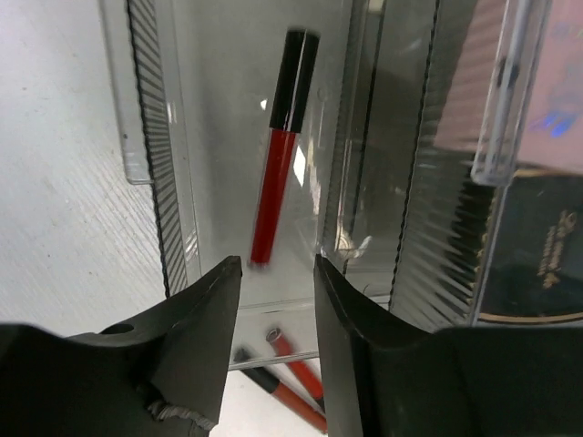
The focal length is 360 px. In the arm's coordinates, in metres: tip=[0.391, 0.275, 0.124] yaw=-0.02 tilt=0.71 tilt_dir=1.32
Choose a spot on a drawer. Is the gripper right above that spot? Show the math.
Drawer: at (150, 137)
Going straight down, the gripper lands at: (272, 254)
Error right in the image ≈ -0.048 m
Error up in the image ≈ 0.051 m
Image right, in the arm's axes = (cos(yaw), sin(yaw)) = (cos(-0.02), sin(-0.02)) = (1.000, -0.020)
Image up, in the arm's axes = (-sin(yaw), cos(yaw)) = (0.020, 1.000)
Move = error right * image right + error up * image up = -0.048 * (1.000, -0.020) + 0.051 * (0.020, 1.000) = (-0.047, 0.052) m
New position = tip + move = (0.391, 0.275) + (-0.047, 0.052) = (0.344, 0.327) m
Distance to move = sqrt((-0.047)^2 + 0.052^2) = 0.070 m
Lined up (within 0.02 m)? 0.070 >= 0.02, so no
